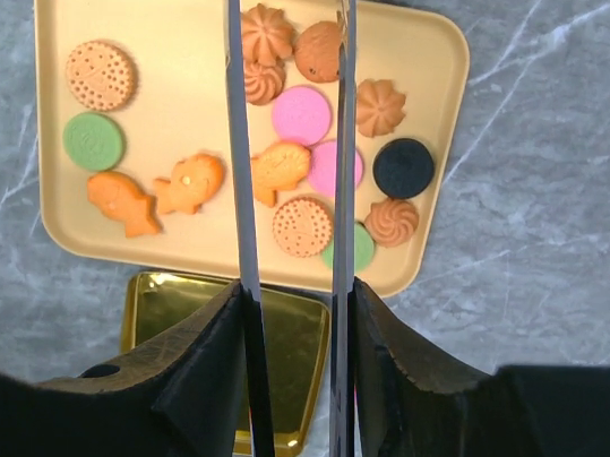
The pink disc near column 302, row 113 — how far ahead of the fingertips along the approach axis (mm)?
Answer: 200
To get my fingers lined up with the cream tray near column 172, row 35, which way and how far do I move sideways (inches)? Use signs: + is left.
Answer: 3.9
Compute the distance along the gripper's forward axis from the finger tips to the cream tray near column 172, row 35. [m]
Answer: 0.233
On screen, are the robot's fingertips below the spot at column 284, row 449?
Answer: no
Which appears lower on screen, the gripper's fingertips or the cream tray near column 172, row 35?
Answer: the gripper's fingertips
